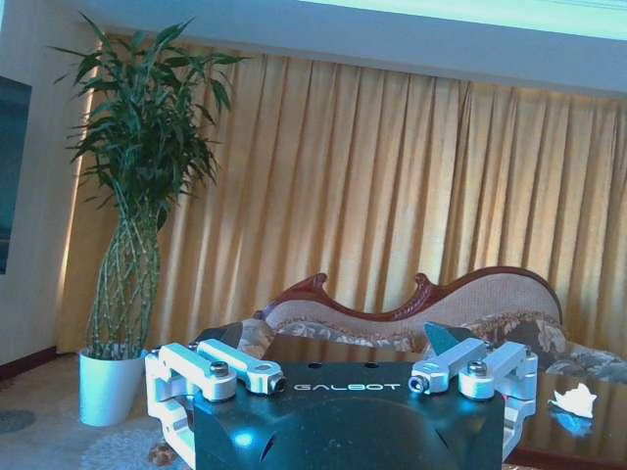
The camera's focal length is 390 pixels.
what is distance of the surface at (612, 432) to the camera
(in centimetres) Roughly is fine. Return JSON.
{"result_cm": 65}
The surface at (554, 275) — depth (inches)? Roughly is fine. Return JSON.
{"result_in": 107}
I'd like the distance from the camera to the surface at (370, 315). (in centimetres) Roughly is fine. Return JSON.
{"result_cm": 216}
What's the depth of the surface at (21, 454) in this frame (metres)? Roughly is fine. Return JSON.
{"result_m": 1.64}
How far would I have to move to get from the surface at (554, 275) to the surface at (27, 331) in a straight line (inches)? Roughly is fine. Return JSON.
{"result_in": 140}
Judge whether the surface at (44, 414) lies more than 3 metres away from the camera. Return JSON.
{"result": false}
